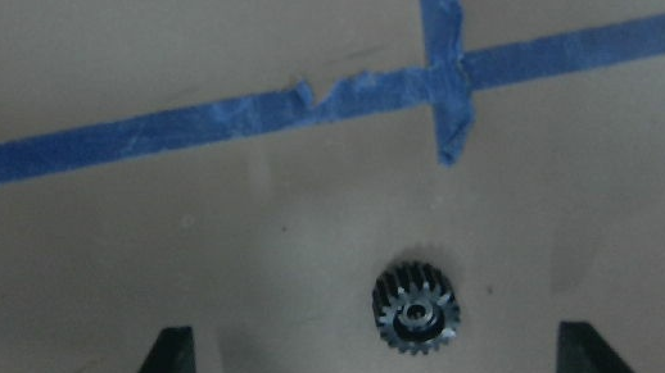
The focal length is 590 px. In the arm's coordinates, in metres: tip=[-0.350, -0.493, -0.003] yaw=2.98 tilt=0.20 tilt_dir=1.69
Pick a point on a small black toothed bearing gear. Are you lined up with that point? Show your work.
Small black toothed bearing gear: at (415, 301)
Where the gripper would land: (369, 327)
Offset right in the picture ≈ 0.011 m
Offset up in the picture ≈ 0.012 m
Picture right, in the arm's axes = (cos(yaw), sin(yaw)) = (cos(2.98), sin(2.98)) = (-0.987, 0.161)
Picture up, in the arm's axes = (-sin(yaw), cos(yaw)) = (-0.161, -0.987)
Move = offset right * picture right + offset up * picture up = 0.011 * (-0.987, 0.161) + 0.012 * (-0.161, -0.987) = (-0.013, -0.010) m
Goal = tip + move = (-0.350, -0.493) + (-0.013, -0.010) = (-0.363, -0.503) m
Length of the move = sqrt((-0.013)^2 + (-0.010)^2) = 0.016 m
Lined up (within 0.02 m)? 0.016 < 0.02, so yes
